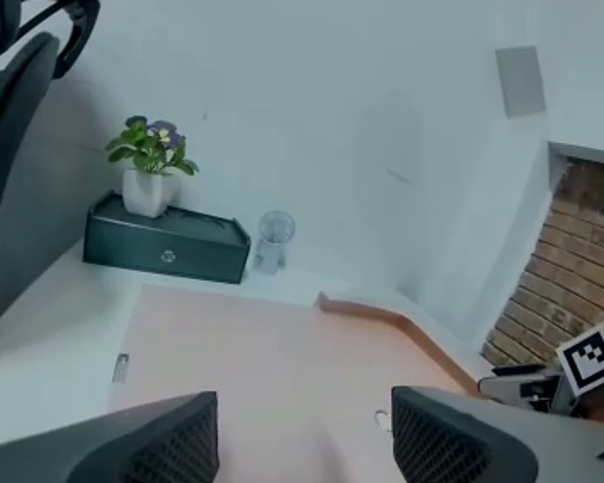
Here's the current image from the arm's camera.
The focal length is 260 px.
How far away from the viewer does the spot at pixel [67, 305] sit?
a: 0.41 meters
b: 0.11 meters
c: 0.80 meters
d: 0.21 meters
d
How far away from the viewer does the spot at pixel [404, 220] sit?
a: 0.69 meters
b: 2.81 meters
c: 1.39 meters
d: 0.34 meters
a
How far away from the viewer does the spot at pixel [334, 89] sit?
a: 0.51 meters
b: 0.24 meters
a
How far away from the viewer does the spot at pixel [407, 254] sit?
a: 2.10 meters
b: 1.24 meters
c: 0.43 meters
d: 0.73 meters
d
How far away from the viewer does the spot at pixel [456, 56] sit?
a: 1.16 meters
b: 0.58 meters
b
How far away from the viewer does the spot at pixel [145, 106] sit?
a: 0.40 meters
b: 0.66 meters
a
How far is the spot at pixel [85, 296] from me, looking through this camera?
a: 0.64 meters
b: 1.06 meters
c: 0.39 meters
d: 0.24 meters
d
how far apart the spot at pixel [407, 254] and the spot at pixel [404, 220]
a: 0.02 meters
b: 0.01 meters
c: 0.05 meters
d: 0.11 meters
d
